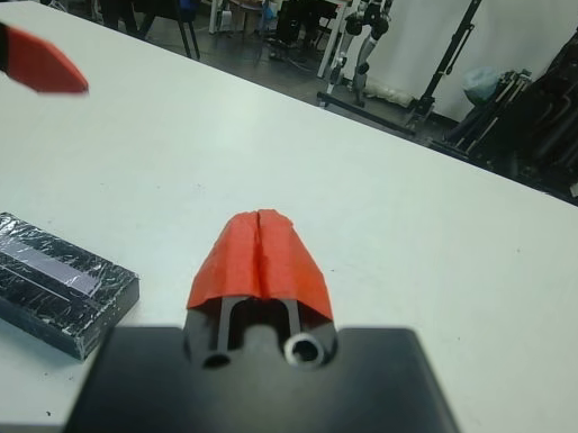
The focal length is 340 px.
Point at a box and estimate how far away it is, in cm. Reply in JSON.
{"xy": [36, 285], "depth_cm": 20.2}
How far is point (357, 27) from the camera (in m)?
2.674
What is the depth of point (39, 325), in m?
0.194
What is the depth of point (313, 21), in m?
3.653
